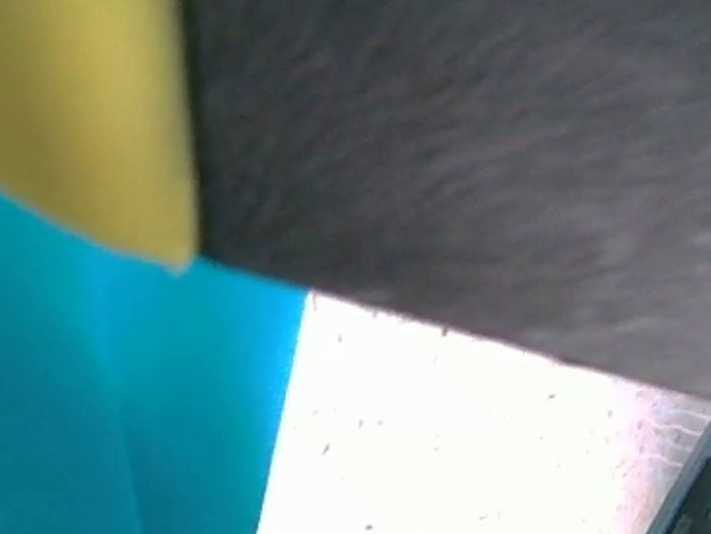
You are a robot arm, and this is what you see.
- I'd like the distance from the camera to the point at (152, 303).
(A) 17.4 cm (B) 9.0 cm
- B
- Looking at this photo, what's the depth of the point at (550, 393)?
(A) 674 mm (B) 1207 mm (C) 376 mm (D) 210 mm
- D
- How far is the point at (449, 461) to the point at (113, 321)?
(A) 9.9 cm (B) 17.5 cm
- A
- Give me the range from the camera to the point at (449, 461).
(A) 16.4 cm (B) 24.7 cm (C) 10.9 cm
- A
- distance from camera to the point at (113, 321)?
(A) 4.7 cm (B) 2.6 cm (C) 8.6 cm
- C
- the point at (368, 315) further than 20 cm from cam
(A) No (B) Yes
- A
